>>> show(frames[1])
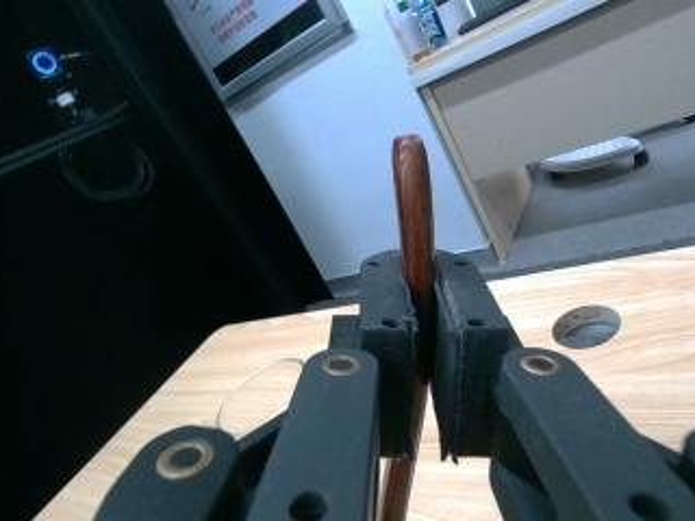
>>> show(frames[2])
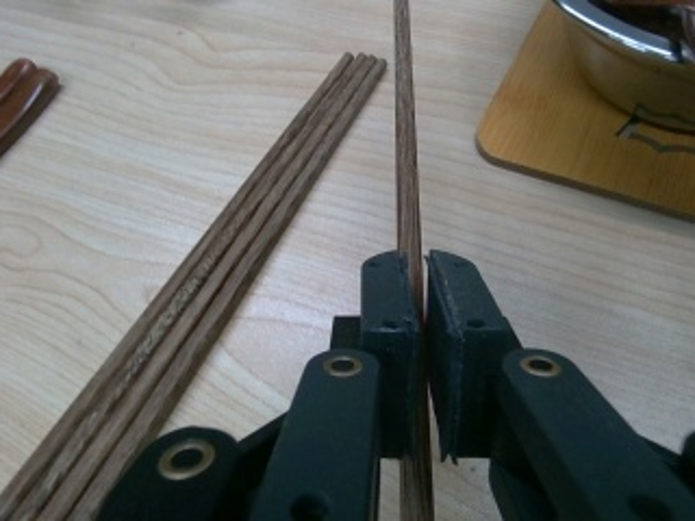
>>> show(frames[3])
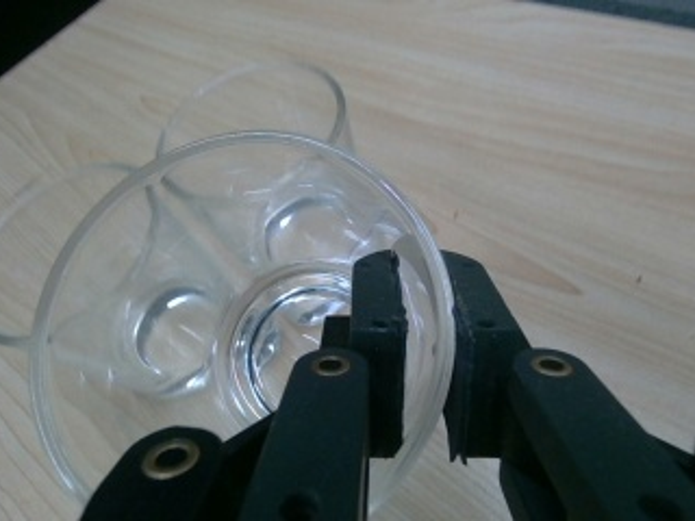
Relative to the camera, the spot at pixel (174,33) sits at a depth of 39 cm.
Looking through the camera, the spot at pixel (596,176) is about 23 cm away.
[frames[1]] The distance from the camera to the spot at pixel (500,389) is 7 cm.
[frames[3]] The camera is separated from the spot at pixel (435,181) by 25 cm.
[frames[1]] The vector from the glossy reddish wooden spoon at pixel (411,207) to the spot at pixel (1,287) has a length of 148 cm.
